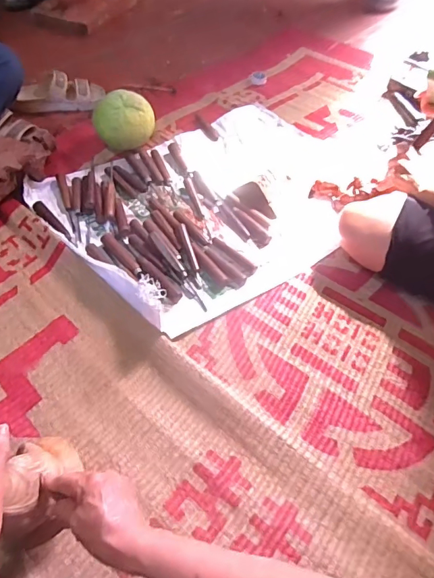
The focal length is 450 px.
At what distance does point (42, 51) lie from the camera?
1.267 m

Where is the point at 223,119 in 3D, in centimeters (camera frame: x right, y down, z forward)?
(1.7, -43.6, 110.4)

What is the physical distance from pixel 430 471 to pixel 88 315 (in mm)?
563

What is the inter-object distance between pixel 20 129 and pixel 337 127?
2.575ft

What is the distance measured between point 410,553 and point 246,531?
200 millimetres

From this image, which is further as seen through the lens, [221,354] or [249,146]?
[249,146]

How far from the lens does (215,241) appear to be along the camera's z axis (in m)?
0.869

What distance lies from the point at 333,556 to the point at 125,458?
0.286 metres

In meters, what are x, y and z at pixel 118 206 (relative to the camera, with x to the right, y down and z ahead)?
(-0.203, -0.173, 0.904)

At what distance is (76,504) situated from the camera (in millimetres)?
469

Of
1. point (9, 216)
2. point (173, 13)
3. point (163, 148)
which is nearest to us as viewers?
point (9, 216)

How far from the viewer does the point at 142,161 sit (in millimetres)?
993

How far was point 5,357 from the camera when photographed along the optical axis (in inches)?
28.12

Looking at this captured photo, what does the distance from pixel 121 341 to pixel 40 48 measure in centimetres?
105.1

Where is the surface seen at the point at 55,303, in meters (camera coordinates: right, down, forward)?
(-0.278, 0.023, 0.777)

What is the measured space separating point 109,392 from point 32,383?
0.116 m

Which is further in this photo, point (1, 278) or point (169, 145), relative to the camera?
point (169, 145)

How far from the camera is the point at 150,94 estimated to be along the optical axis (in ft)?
3.848

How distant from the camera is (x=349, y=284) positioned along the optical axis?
84.0 cm

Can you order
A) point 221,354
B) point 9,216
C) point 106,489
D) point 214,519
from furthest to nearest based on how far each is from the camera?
point 9,216
point 221,354
point 214,519
point 106,489

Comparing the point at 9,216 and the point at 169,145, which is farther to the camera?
the point at 169,145

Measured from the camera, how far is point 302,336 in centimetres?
77.7

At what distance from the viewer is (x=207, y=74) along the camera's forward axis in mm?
1254
